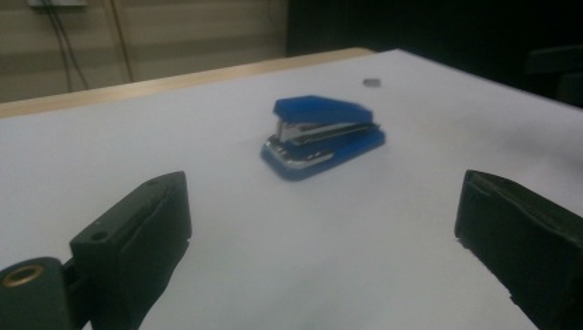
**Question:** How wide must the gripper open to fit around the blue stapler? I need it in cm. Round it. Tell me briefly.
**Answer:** 7 centimeters wide.

